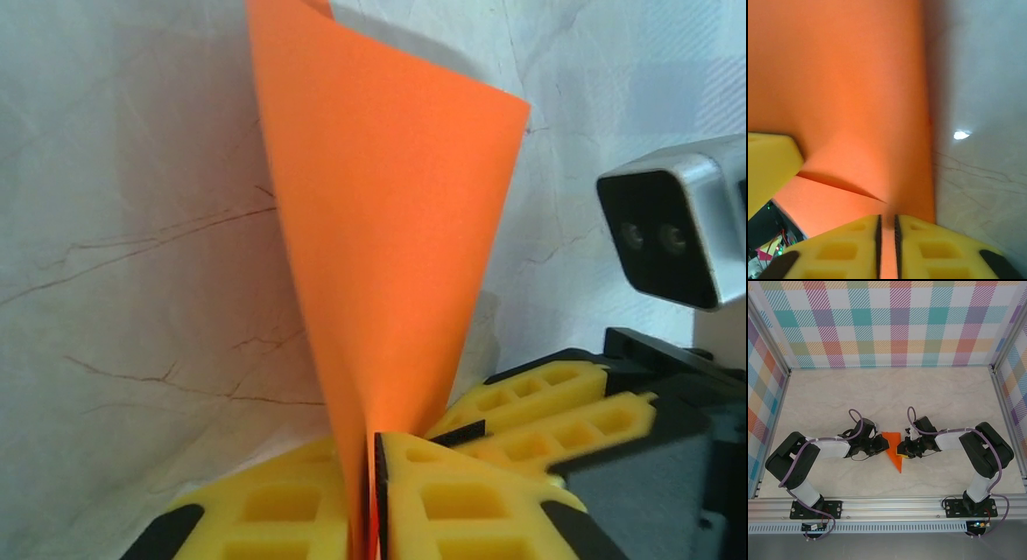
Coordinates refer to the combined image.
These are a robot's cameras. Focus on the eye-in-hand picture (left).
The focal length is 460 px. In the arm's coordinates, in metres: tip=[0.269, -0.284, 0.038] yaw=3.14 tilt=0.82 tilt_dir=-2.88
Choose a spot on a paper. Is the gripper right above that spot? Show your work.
Paper: at (385, 234)
Going straight down, the gripper lands at: (305, 416)
Gap right in the picture ≈ 0.021 m
Gap up in the picture ≈ 0.041 m
Picture right, in the arm's axes = (cos(yaw), sin(yaw)) = (cos(3.14), sin(3.14)) = (-1.000, 0.002)
Picture up, in the arm's axes = (-sin(yaw), cos(yaw)) = (-0.002, -1.000)
Move = gap right · picture right + gap up · picture up = 0.021 · (-1.000, 0.002) + 0.041 · (-0.002, -1.000) = (-0.021, -0.041) m
Goal = tip + move = (0.269, -0.284) + (-0.021, -0.041) = (0.248, -0.325) m
Length of the move = √((-0.021)² + (-0.041)²) = 0.046 m
Lined up (within 0.02 m)? 0.046 ≥ 0.02, so no
